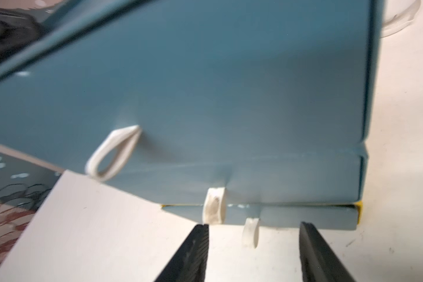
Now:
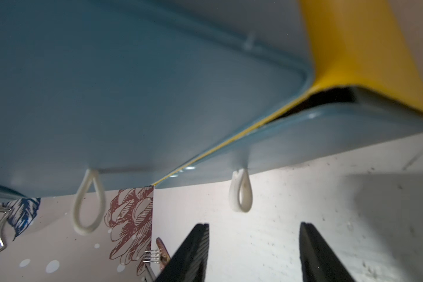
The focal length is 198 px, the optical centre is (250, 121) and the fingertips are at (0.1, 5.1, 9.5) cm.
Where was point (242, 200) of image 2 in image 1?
[253, 240]
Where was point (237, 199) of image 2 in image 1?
[252, 238]
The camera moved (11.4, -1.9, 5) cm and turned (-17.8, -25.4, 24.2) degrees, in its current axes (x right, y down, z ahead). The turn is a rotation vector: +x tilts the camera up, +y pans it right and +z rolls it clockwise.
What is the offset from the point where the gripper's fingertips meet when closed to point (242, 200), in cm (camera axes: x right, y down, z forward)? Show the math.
Same point in image 1: (253, 240)
Lens distortion: small
Corrected for the turn = (253, 240) rotated by (17.8, 25.4, -24.2) degrees = (379, 150)
Disparity in x = 379 - 242 = 137 px
Pixels from centre = 379 - 250 = 129 px
Depth = (focal length · move right - pixels from centre · move ahead) / disparity = (198 · 11.4 - 129 · 5) / 137 = (2257.2 - 645) / 137 = 1612.2 / 137 = 11.8 cm
Right of the camera ≈ -0.5 cm
Down from the camera ≈ 4.4 cm
From the fingertips = (right, down, depth) - fingertips = (-0.5, 4.4, 11.8) - (0.1, 5.1, 9.5) = (-0.6, -0.7, 2.3) cm
Between the fingers? no
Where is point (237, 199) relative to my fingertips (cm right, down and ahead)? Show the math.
Same point in image 1: (252, 238)
Lens distortion: small
Corrected for the turn = (252, 238) rotated by (17.8, 25.4, -24.2) degrees = (377, 148)
Disparity in x = 377 - 237 = 140 px
Pixels from centre = 377 - 250 = 127 px
Depth = (focal length · move right - pixels from centre · move ahead) / disparity = (198 · 11.4 - 127 · 5) / 140 = (2257.2 - 635) / 140 = 1622.2 / 140 = 11.6 cm
Right of the camera ≈ -0.8 cm
Down from the camera ≈ 4.3 cm
From the fingertips = (right, down, depth) - fingertips = (-0.8, 4.3, 11.6) - (0.1, 5.1, 9.5) = (-0.9, -0.8, 2.1) cm
Between the fingers? no
